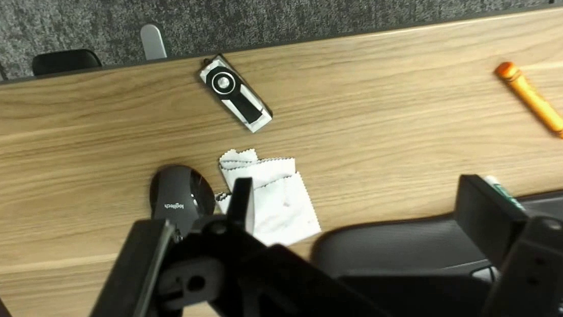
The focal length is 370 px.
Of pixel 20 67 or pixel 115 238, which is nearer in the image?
pixel 115 238

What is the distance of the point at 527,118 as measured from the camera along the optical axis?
38.9 cm

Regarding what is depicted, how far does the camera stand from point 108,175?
423 mm

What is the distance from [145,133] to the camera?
0.401m

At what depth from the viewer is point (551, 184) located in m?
0.411

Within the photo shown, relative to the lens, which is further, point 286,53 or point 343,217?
point 343,217

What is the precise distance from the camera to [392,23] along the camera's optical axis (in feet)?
3.372

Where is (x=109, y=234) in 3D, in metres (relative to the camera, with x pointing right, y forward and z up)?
(-0.205, 0.454, -0.091)

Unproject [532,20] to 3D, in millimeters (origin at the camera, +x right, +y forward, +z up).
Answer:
(241, 350, 133)

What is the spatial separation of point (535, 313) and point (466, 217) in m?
0.086

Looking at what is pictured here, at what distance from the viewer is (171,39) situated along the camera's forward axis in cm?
108.5

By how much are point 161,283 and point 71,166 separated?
0.376 meters

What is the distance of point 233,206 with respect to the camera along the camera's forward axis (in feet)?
0.433

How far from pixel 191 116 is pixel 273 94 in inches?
3.50

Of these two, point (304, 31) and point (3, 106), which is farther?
point (304, 31)

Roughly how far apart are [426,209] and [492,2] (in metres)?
0.833

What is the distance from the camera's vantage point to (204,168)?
0.419 m

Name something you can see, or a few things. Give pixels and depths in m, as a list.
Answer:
- white cloth (279, 206): 0.434 m
- black mouse (180, 197): 0.387 m
- orange crayon (535, 102): 0.372 m
